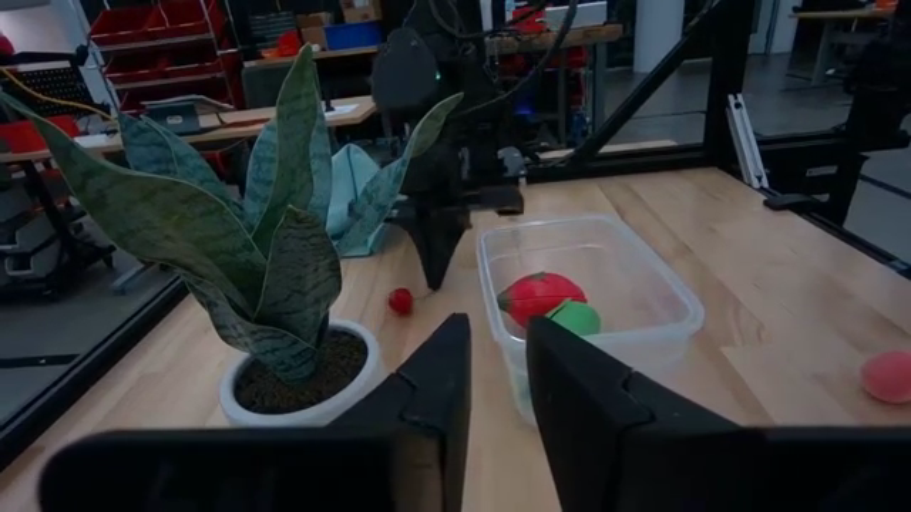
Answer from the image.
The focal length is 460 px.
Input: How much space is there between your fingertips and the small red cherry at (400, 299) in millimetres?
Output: 342
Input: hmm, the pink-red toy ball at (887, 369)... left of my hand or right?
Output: right
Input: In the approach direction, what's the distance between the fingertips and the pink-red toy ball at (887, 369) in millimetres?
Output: 153
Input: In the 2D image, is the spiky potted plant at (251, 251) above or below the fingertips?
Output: above
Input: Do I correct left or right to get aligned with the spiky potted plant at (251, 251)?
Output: left
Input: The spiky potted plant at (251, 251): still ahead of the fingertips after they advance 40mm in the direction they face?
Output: yes
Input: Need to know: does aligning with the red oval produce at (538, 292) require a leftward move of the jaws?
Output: no
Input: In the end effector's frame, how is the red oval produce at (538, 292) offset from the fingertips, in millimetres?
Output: 53 right, 96 down and 247 forward
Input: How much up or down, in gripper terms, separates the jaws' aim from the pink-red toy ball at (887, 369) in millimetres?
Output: 108 down
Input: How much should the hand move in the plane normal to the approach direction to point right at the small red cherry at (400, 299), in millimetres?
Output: 68 left and 131 down
